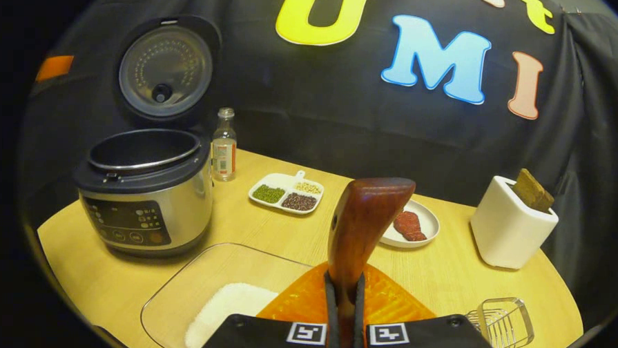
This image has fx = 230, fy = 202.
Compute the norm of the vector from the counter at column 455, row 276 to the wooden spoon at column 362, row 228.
Straight line: 369 millimeters.

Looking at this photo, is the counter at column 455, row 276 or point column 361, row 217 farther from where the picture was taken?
Probably the counter at column 455, row 276.

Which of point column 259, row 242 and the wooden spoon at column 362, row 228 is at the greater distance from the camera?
Point column 259, row 242 is farther.

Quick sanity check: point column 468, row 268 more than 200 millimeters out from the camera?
yes

